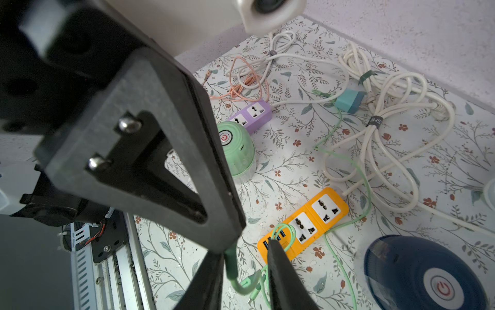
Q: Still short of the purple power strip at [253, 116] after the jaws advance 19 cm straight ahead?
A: Yes.
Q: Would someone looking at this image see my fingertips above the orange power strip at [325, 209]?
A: No.
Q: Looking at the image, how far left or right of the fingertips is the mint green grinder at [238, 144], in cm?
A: 1.4 cm to the left.
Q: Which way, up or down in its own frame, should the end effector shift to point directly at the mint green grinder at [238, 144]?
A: Down.
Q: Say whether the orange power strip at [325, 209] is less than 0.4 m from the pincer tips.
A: Yes.
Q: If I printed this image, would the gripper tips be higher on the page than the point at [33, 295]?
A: Yes.
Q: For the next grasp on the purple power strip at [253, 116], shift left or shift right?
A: Right.
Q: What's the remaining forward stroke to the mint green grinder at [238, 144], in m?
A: 0.191 m.
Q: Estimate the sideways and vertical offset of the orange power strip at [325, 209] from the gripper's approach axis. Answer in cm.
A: 13.2 cm to the right and 12.1 cm down.
